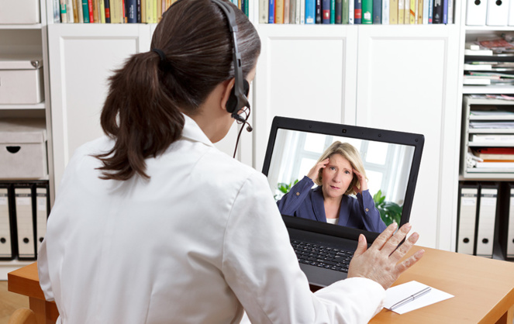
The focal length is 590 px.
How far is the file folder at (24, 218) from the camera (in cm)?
282.0
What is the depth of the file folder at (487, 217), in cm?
282.6
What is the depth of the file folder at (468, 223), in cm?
283.8
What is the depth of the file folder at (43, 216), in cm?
281.6
